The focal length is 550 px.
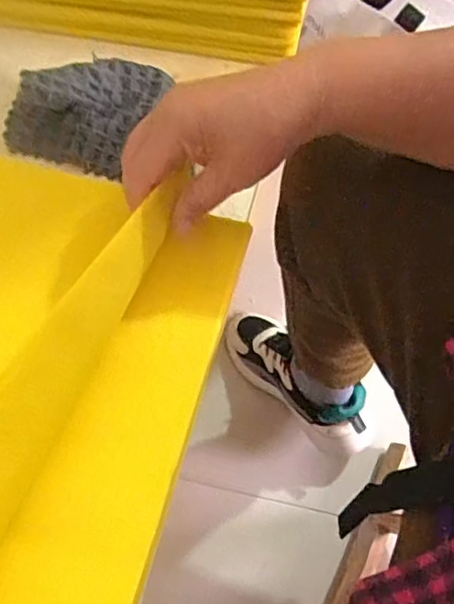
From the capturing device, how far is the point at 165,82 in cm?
48.7

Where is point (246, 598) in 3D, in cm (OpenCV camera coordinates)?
(2.5, 38.9, 67.7)

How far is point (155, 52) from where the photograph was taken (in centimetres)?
53.6

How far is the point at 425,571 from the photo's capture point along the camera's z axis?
0.297 meters

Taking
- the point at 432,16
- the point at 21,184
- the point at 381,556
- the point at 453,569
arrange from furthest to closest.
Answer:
the point at 432,16 > the point at 381,556 > the point at 21,184 > the point at 453,569

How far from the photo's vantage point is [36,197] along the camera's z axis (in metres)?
0.391

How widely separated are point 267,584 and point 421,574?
446mm

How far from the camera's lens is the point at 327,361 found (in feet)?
1.969

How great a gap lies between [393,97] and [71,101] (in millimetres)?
250

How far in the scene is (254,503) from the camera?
729mm

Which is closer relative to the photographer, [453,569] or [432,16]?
[453,569]

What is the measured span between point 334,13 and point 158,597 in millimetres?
839

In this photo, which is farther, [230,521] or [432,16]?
[432,16]

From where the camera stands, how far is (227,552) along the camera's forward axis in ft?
2.295

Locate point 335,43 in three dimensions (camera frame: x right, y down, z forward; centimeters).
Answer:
(5.8, -13.6, 32.7)

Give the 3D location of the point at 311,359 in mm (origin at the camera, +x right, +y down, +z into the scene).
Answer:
(91, 68, 605)

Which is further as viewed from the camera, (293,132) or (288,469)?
(288,469)

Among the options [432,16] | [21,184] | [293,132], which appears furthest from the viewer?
[432,16]

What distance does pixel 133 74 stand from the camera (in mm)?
486

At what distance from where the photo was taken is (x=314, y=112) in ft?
1.059

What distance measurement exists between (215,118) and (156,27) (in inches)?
9.66

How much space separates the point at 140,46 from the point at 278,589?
63.6cm

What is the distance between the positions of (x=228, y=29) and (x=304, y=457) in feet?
1.743
